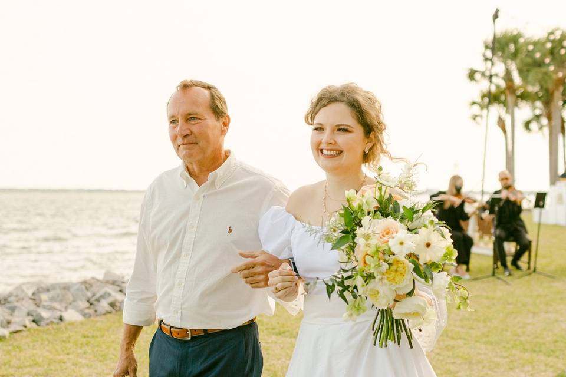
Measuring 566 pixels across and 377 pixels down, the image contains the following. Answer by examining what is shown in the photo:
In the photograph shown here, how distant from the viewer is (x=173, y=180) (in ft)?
10.5

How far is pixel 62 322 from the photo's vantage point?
8086 millimetres

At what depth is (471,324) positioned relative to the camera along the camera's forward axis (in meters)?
8.07

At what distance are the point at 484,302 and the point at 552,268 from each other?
16.1 ft

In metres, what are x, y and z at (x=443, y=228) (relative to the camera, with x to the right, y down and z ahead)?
(0.72, 0.18, 2.35)

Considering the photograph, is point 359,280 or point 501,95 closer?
point 359,280

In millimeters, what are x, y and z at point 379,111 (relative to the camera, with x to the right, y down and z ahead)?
(522, -417, 2812)

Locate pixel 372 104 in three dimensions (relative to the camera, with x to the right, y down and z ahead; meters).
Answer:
(0.48, -0.45, 2.78)

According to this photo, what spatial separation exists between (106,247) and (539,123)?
34541mm

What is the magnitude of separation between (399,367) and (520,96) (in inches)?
1668

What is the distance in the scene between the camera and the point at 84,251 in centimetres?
2505

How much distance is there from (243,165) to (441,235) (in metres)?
1.37

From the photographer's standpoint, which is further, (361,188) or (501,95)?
(501,95)

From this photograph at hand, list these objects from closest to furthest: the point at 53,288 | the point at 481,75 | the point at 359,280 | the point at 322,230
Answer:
the point at 359,280
the point at 322,230
the point at 53,288
the point at 481,75

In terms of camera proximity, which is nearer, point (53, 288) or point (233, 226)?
point (233, 226)

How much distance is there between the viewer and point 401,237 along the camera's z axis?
2.07m

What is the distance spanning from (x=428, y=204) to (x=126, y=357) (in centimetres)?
208

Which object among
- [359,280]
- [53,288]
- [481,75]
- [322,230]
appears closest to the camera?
[359,280]

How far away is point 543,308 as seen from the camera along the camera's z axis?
29.7 ft

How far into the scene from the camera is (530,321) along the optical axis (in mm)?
8234

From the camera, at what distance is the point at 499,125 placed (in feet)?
139

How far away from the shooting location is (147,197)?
10.8 feet

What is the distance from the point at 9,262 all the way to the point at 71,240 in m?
9.18
